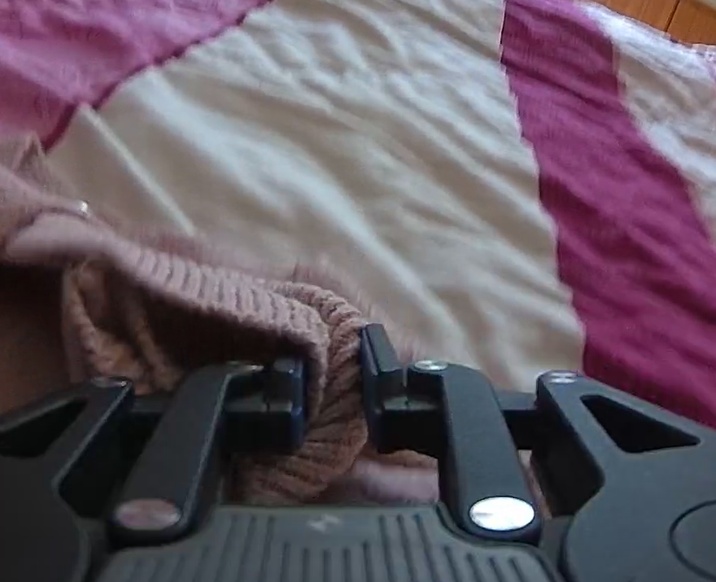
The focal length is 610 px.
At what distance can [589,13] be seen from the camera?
0.938 metres

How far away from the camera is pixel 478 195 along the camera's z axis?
1.223 feet

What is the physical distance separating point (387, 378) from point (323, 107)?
1.087ft

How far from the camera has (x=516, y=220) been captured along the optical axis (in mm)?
363

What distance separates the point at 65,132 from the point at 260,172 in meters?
0.109

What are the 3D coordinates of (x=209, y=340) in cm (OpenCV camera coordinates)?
(-3.3, 1.1, 13.2)

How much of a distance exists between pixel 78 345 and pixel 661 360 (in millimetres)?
273

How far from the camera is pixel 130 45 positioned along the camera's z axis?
0.393 m

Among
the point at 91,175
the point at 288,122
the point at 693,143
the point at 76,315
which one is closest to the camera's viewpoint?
the point at 76,315

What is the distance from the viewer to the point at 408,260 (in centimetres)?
29.4

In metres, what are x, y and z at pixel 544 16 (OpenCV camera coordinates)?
(0.296, -0.414, 0.834)

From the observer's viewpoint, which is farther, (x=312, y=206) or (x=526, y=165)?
(x=526, y=165)

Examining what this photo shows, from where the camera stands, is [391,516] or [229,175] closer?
[391,516]

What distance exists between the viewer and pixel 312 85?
445 millimetres

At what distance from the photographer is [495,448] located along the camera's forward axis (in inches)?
2.95

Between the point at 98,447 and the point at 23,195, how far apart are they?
102 mm

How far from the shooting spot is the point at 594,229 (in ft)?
1.282

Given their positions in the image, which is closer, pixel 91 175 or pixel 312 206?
pixel 91 175

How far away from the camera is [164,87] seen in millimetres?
365

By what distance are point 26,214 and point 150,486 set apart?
10.8 centimetres

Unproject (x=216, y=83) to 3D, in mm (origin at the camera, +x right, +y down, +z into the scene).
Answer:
(-99, -144, 396)

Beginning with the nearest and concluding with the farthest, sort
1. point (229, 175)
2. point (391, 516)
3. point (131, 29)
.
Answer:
point (391, 516) < point (229, 175) < point (131, 29)

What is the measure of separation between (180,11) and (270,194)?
0.327 m
